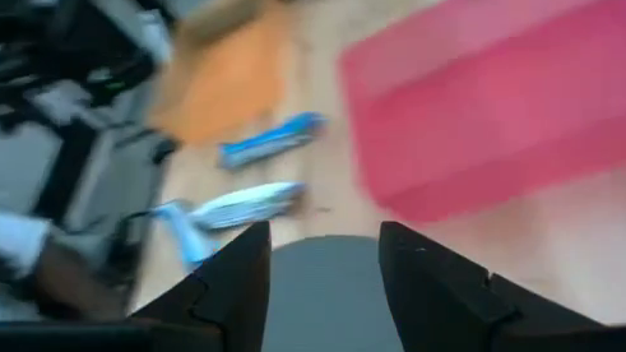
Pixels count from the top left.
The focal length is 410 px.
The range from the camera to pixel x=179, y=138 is 57.2 cm.
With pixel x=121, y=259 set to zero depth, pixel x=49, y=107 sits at 23.2 cm.
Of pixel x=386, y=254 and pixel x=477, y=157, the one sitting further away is pixel x=477, y=157.
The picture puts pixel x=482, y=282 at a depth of 7.3 cm.
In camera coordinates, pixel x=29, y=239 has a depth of 74.3 cm.
